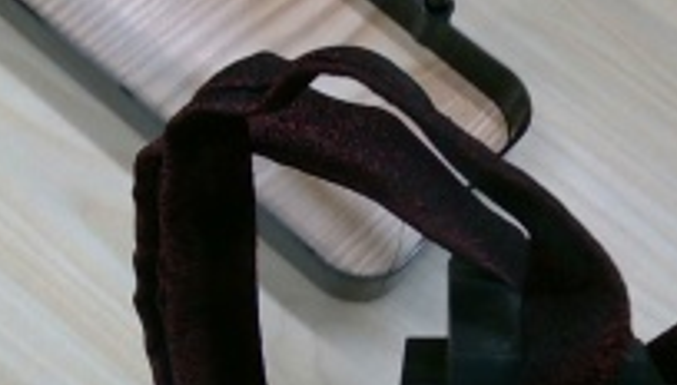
<question>Verify: the point at 668,38 has smaller depth from the camera than the point at 277,290. (yes/no)</question>
<answer>no</answer>
<question>is the camera less than 5.3 in away from the point at 605,164
(yes/no)</question>
<answer>no</answer>
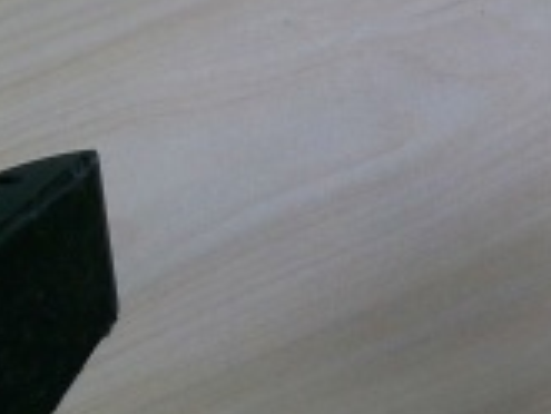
<question>is the camera less than 18 in away from the point at 442,35
(yes/no)</question>
<answer>yes</answer>
